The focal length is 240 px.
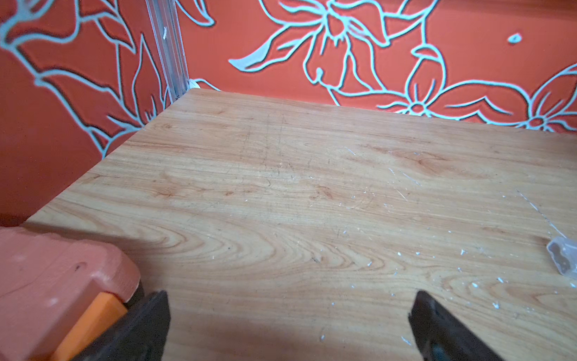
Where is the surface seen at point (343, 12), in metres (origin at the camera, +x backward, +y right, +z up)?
(-0.402, 0.097, 0.276)

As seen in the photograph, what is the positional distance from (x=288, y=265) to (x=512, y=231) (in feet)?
0.798

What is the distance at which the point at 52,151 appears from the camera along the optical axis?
0.289 metres

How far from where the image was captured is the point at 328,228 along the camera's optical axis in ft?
0.806

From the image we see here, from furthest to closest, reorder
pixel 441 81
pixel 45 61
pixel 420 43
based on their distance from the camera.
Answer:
pixel 441 81 → pixel 420 43 → pixel 45 61

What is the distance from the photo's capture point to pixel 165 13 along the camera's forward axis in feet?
1.323

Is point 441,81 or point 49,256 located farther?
point 441,81

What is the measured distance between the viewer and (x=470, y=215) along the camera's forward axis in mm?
268

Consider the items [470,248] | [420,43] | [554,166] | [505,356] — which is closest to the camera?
[505,356]

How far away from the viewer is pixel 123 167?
300mm

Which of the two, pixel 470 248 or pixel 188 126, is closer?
pixel 470 248

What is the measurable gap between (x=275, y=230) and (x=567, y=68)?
1.896ft

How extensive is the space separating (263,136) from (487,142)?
37.1 centimetres

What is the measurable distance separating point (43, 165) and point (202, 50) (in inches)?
12.50

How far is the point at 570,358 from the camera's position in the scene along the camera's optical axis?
0.172 m

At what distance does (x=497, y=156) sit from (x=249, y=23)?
46.8 centimetres

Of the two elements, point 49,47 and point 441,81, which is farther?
point 441,81

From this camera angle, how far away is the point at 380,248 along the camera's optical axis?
231 mm

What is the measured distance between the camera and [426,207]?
0.897 feet

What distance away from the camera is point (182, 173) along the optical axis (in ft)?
0.976

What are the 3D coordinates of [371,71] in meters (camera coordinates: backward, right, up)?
(-0.451, 0.162, 0.200)

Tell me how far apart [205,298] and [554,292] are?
11.66 inches

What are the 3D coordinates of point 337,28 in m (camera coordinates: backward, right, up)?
(-0.417, 0.088, 0.259)
